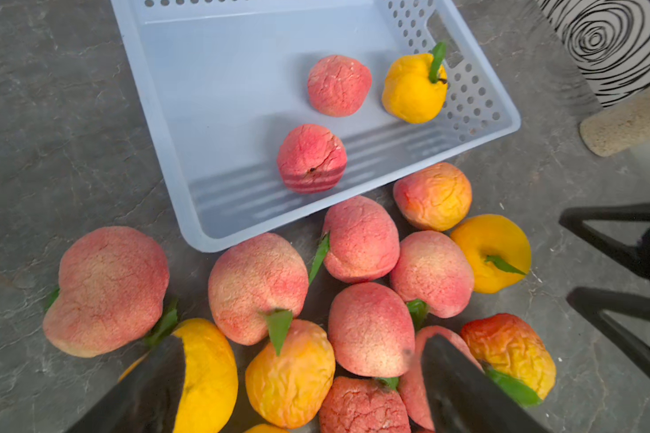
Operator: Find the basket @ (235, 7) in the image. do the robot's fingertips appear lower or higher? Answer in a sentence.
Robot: The robot's fingertips are lower in the image.
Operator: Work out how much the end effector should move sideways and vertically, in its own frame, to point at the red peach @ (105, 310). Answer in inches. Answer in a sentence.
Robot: In the end effector's frame, pointing the fingers straight at the red peach @ (105, 310) calls for a shift of 4.6 inches to the left and 2.2 inches down.
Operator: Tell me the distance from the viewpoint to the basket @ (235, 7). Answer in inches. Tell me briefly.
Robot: About 13.2 inches from the camera.
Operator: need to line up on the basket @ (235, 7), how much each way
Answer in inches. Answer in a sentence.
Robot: Jog 3.0 inches to the left and 3.9 inches up.
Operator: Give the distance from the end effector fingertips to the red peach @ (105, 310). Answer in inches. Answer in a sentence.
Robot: The fingertips are 5.6 inches from the red peach @ (105, 310).
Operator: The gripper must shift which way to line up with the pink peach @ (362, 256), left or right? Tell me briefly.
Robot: right
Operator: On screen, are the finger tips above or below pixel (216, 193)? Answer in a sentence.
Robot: The finger tips appear below pixel (216, 193) in the camera image.
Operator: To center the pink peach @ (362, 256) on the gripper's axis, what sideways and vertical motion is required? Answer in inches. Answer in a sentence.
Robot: To line the gripper up with the pink peach @ (362, 256) in its own frame, it should move 1.9 inches to the right and 2.7 inches down.
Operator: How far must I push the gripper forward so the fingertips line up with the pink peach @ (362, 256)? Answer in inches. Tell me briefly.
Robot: 4.8 inches more.
